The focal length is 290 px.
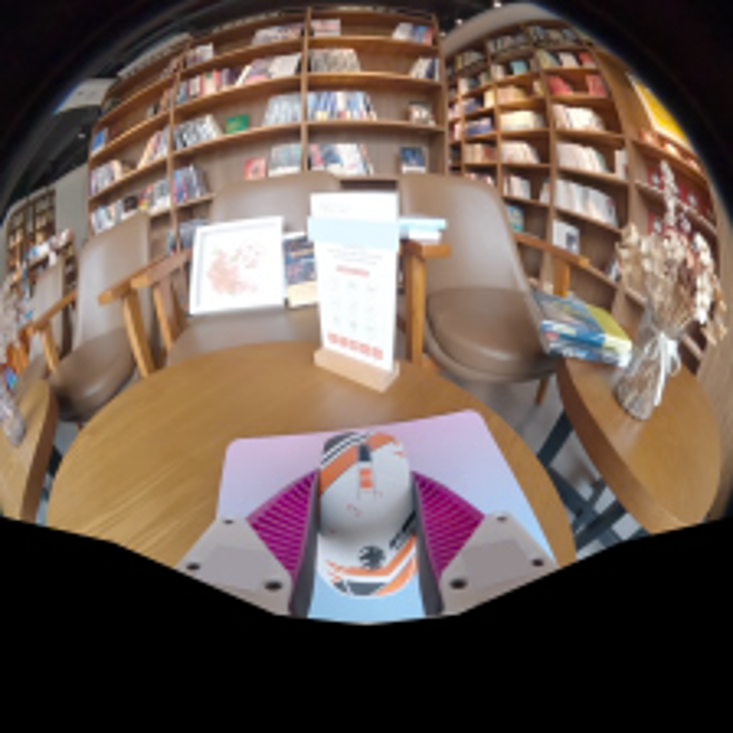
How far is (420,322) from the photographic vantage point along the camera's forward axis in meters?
0.691

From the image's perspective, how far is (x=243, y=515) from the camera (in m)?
0.197

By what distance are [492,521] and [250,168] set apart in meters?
2.035

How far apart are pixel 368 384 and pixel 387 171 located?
6.047 ft

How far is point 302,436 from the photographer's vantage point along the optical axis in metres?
0.271

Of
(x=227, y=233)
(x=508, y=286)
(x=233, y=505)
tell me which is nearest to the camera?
(x=233, y=505)

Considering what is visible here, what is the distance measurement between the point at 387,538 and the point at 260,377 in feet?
0.905

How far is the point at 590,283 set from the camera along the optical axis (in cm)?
164.8

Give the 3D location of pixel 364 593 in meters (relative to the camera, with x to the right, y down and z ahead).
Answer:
(-0.001, 0.138, 0.131)

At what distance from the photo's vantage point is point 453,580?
0.211ft

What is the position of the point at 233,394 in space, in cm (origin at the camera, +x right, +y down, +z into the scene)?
(-16.2, 3.5, 32.2)

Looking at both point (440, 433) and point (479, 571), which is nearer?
point (479, 571)

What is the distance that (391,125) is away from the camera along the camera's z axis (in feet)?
4.119

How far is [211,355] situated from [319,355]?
0.179 metres

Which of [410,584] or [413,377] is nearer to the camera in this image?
[410,584]

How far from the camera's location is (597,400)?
0.304 meters

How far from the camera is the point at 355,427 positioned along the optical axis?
0.283m

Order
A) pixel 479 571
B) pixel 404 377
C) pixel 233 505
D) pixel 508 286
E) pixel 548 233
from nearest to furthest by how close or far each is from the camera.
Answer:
pixel 479 571
pixel 233 505
pixel 404 377
pixel 508 286
pixel 548 233

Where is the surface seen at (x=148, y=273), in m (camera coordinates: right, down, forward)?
(-0.529, -0.224, 0.513)

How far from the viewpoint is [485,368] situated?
1.975 ft

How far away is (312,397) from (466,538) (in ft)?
0.835

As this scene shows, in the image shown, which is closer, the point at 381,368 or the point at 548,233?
the point at 381,368

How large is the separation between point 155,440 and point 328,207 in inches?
12.57
